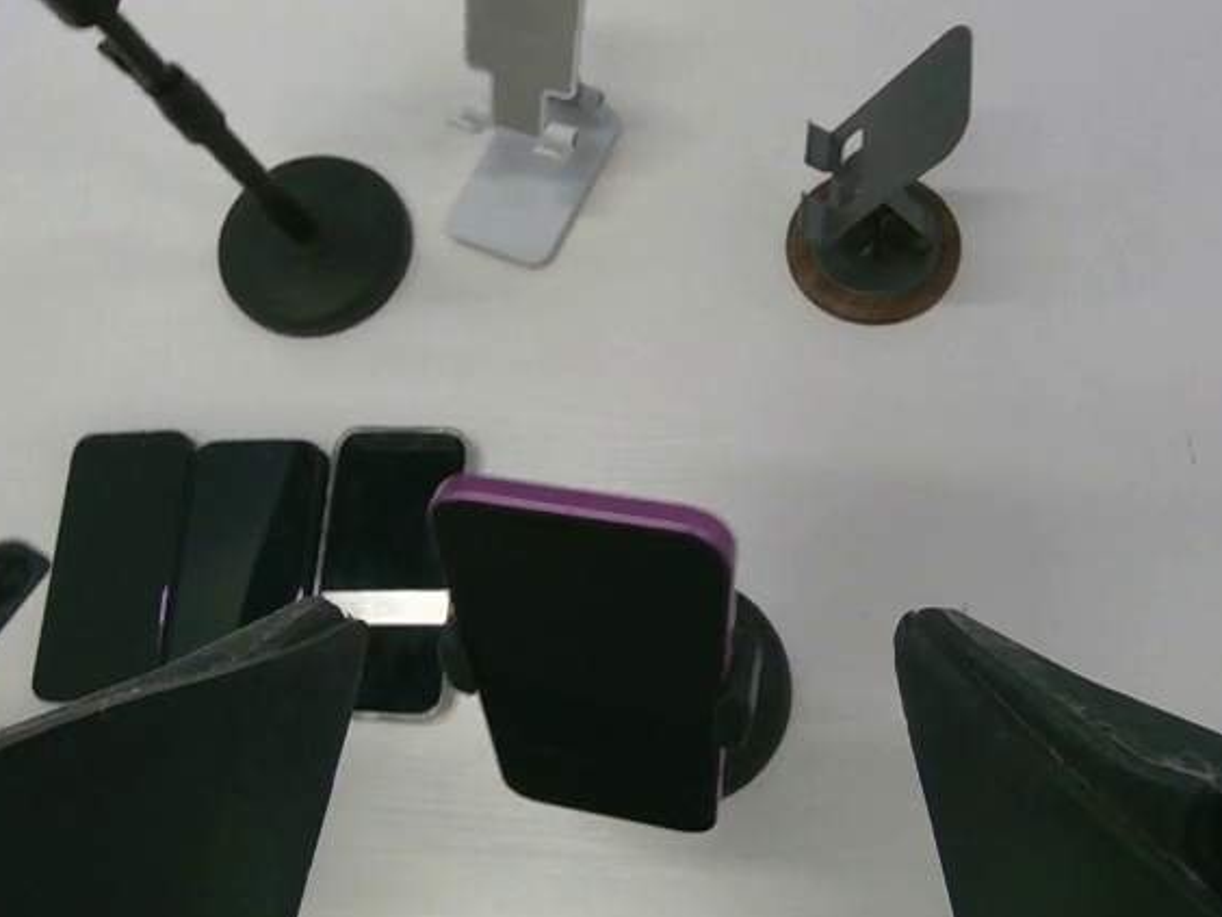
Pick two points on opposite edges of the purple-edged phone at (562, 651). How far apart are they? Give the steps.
Actual size ~ 7.0 cm
Opposite edges: (461, 643), (726, 664)
Size in the image = sqrt((726 - 461)**2 + (664 - 643)**2) = 266 px
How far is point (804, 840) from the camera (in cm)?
43.5
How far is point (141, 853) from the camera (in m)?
0.09
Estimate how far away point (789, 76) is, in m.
0.55
